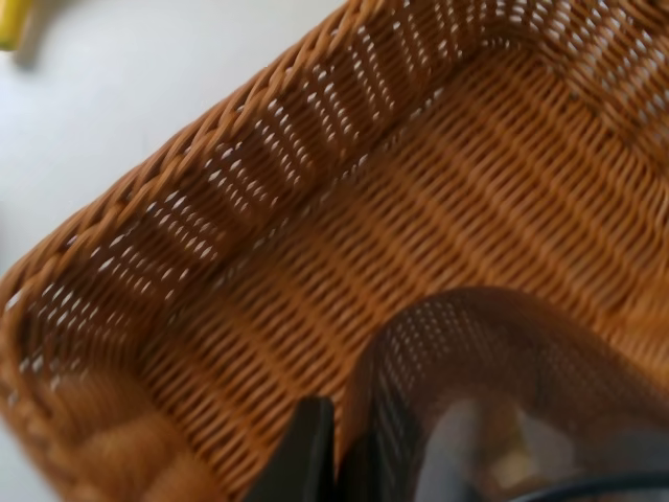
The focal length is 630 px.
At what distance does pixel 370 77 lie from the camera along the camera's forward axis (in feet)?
0.847

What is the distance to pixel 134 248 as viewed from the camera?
231 mm

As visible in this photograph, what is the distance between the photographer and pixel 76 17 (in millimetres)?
299

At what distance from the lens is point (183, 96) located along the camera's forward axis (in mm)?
295

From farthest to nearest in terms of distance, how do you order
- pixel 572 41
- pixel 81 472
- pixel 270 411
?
1. pixel 572 41
2. pixel 270 411
3. pixel 81 472

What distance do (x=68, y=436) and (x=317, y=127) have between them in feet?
0.474

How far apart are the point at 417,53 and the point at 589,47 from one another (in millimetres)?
77

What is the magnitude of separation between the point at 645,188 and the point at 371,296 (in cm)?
13.3

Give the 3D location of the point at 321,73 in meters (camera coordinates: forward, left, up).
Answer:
(0.240, 0.004, 0.069)

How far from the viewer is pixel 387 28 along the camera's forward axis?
0.806ft

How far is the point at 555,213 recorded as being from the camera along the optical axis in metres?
0.281

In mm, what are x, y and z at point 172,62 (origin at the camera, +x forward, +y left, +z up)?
(297, 74, 90)

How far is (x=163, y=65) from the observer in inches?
11.69

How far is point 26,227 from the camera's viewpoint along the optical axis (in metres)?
0.278

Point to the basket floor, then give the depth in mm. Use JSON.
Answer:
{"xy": [418, 208], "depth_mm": 278}

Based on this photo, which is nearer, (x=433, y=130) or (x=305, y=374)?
(x=305, y=374)

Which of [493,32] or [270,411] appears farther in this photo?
[493,32]

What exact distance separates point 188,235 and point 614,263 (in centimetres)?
18.2
